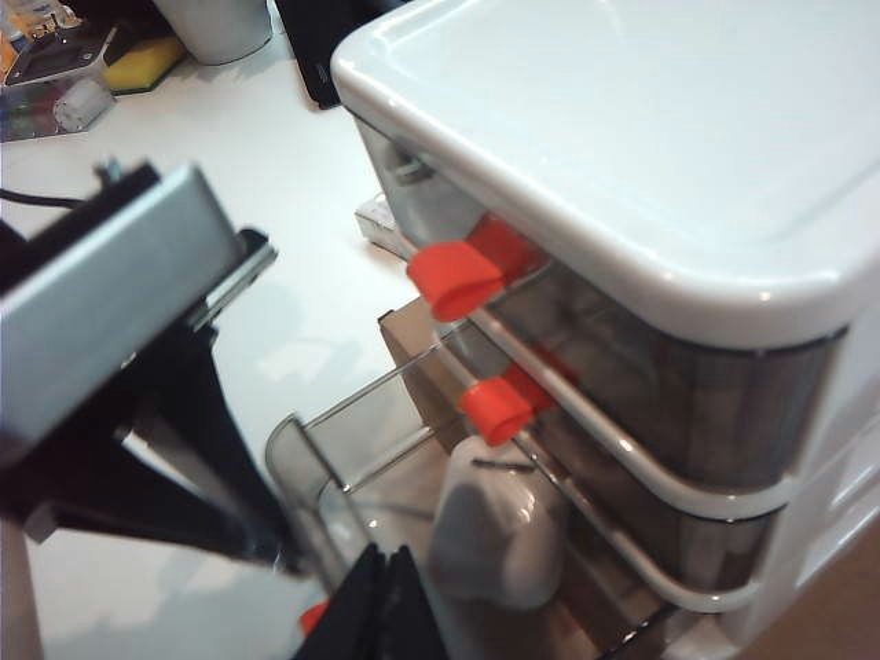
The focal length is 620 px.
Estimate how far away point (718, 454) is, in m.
0.110
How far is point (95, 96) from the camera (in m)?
0.844
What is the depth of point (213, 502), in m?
0.194
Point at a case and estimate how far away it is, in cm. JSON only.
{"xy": [499, 536], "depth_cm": 20.2}
